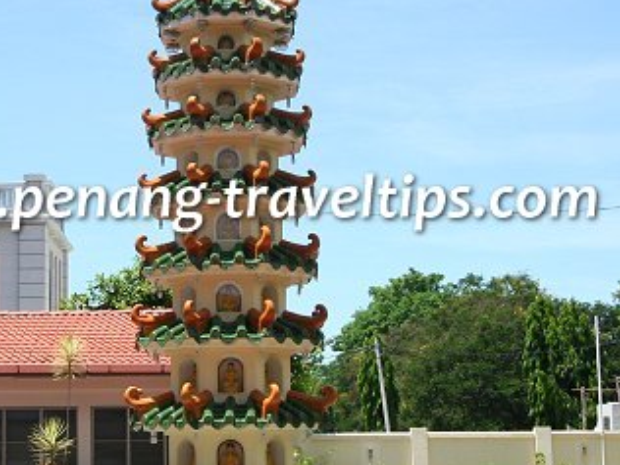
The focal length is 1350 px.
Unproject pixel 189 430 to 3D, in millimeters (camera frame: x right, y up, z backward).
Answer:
(-1471, -2408, -16368)

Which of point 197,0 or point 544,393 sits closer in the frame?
point 197,0

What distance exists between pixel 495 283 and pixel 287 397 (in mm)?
50255

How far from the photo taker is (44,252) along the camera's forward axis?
3822 cm

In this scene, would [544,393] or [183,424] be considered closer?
[183,424]

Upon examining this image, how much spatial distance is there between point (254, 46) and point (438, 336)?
45.4 m

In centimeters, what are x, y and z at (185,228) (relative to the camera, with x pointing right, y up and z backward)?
(-157, 5, -1688)

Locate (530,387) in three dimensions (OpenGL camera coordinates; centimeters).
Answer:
(847, -597, -5269)

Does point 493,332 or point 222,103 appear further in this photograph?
point 493,332

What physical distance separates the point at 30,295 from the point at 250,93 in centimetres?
2238

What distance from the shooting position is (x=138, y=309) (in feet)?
57.6

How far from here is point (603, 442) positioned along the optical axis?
2846 centimetres

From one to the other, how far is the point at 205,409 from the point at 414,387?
45475 mm

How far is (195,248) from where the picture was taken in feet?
54.0

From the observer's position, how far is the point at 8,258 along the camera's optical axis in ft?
125

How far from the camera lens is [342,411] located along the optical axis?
242 ft

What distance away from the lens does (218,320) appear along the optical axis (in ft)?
54.6

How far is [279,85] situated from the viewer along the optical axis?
17348 mm

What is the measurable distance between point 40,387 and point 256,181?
10434mm

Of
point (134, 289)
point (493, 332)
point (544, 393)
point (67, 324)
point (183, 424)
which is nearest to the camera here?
point (183, 424)

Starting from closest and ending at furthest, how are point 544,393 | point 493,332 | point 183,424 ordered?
point 183,424 → point 544,393 → point 493,332

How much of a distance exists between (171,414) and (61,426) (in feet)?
31.6

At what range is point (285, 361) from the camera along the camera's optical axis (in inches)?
665
